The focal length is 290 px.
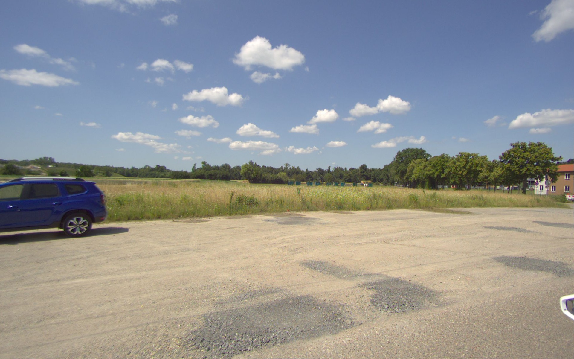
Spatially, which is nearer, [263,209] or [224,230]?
[224,230]

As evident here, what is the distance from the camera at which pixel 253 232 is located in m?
9.54

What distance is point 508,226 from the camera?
11.5 metres

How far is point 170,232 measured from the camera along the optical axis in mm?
9188

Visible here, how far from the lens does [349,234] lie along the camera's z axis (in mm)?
9339

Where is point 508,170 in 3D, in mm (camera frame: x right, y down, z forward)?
(40895, -1913, 54764)

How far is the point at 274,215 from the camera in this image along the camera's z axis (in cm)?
1446

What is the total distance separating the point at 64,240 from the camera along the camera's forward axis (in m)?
7.87

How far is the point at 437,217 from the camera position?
49.5 feet

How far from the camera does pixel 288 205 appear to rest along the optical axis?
17.6 meters

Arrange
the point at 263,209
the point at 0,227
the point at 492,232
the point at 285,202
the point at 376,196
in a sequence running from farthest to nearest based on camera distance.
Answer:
the point at 376,196 > the point at 285,202 > the point at 263,209 > the point at 492,232 > the point at 0,227

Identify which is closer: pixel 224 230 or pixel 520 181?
pixel 224 230

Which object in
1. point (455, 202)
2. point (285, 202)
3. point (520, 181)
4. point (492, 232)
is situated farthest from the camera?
point (520, 181)

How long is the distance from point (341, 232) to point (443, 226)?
4613 millimetres

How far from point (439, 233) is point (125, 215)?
1223cm

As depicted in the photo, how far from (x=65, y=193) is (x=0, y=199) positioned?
4.41 feet

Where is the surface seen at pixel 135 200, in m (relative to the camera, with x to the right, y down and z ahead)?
(-7.20, 0.83, 13.79)

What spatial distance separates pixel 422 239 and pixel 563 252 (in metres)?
3.13

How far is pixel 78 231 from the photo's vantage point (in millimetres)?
8516

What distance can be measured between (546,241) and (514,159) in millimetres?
52428

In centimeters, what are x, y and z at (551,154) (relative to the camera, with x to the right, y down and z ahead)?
(4461, -437, 5011)

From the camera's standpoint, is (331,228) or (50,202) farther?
(331,228)

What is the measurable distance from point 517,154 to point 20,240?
209 ft
